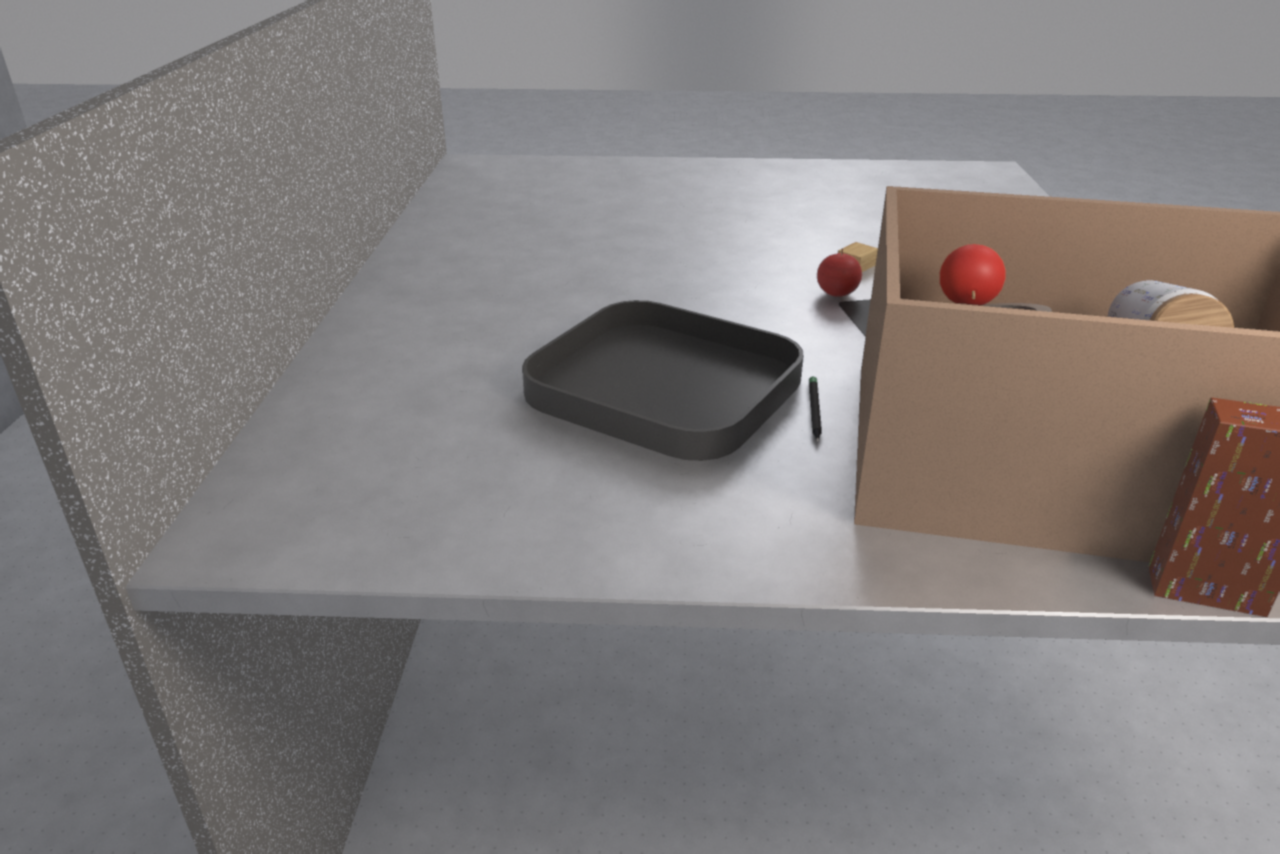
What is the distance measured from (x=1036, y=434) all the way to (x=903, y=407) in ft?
0.358

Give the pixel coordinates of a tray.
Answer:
(664,378)

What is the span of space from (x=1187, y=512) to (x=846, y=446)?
32.4 centimetres

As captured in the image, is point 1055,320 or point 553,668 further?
point 553,668

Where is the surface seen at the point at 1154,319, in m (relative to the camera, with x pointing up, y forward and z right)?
(0.090, 0.803, 0.430)

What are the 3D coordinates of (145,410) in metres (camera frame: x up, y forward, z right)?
(0.014, 0.827, -0.426)

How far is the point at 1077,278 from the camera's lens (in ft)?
3.295

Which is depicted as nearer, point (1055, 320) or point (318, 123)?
point (1055, 320)

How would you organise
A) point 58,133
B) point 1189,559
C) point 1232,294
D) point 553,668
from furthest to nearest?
point 553,668 > point 1232,294 > point 1189,559 > point 58,133

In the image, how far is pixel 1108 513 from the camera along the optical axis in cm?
81.3

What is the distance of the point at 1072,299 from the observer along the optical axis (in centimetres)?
101.7

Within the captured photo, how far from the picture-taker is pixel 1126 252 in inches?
38.59

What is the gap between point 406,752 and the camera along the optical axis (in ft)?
4.946

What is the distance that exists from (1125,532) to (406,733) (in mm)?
1141

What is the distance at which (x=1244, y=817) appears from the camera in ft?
4.625

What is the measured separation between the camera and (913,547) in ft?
2.777

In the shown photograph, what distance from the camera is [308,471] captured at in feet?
3.102

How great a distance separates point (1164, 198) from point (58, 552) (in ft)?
12.757
